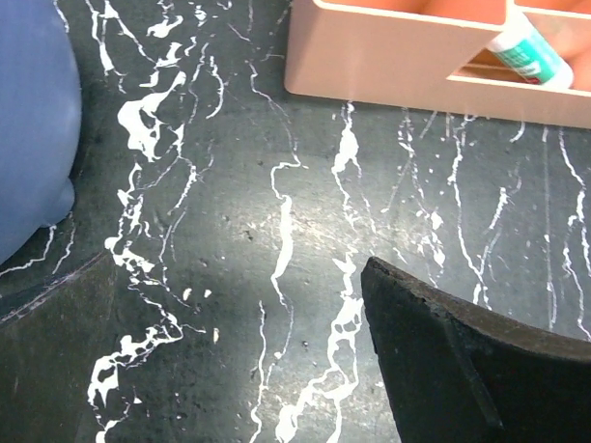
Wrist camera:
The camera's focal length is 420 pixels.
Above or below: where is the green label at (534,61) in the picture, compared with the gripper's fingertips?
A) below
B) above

B

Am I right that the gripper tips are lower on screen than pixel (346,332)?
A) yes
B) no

B

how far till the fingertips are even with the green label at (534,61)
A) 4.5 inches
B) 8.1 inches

A

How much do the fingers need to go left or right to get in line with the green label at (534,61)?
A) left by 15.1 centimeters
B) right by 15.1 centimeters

B

